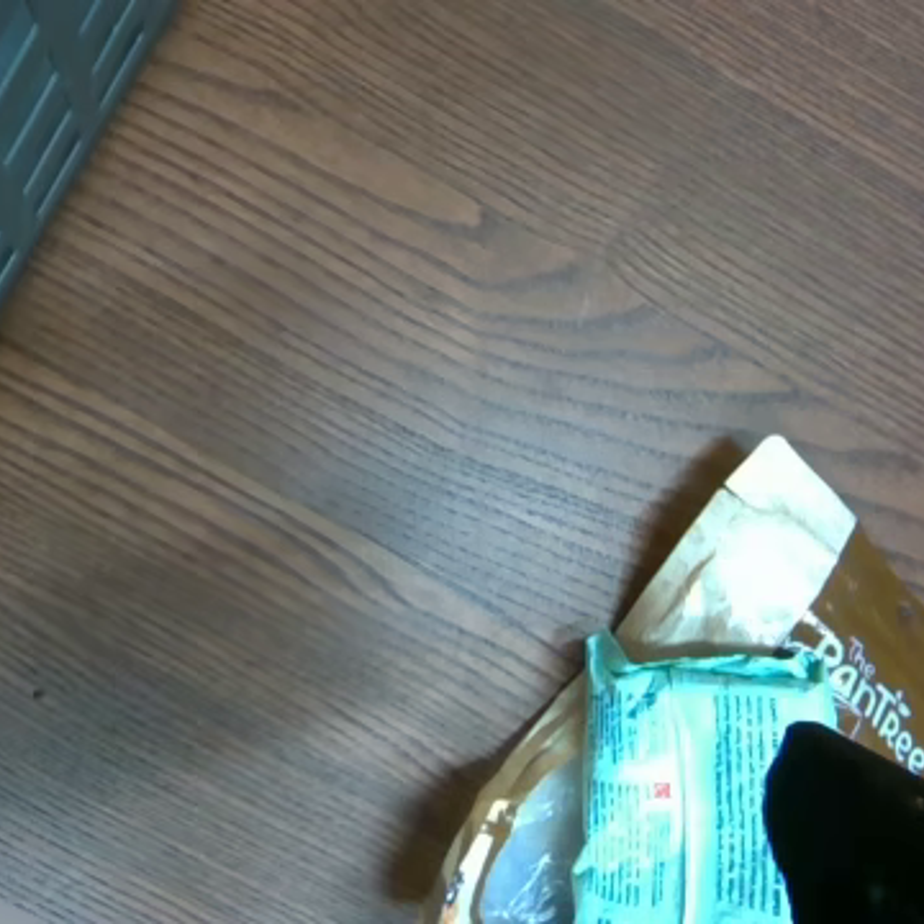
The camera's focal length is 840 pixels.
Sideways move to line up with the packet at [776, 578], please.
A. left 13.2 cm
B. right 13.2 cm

B

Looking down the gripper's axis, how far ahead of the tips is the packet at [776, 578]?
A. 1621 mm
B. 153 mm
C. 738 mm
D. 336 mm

B

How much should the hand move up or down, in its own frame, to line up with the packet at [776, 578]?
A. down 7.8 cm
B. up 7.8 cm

A

